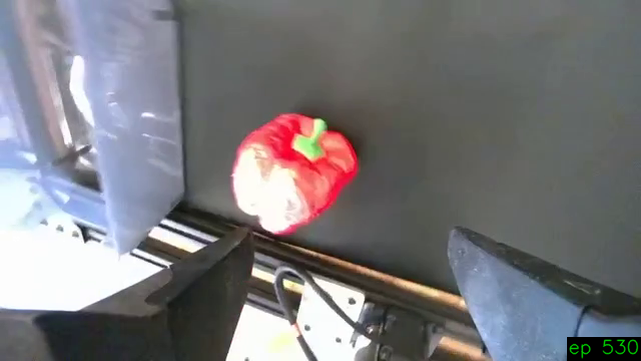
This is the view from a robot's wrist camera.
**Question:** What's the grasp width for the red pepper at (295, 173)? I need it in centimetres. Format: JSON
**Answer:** {"result_cm": 6.4}

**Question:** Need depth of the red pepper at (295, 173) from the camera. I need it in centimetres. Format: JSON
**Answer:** {"result_cm": 18.1}

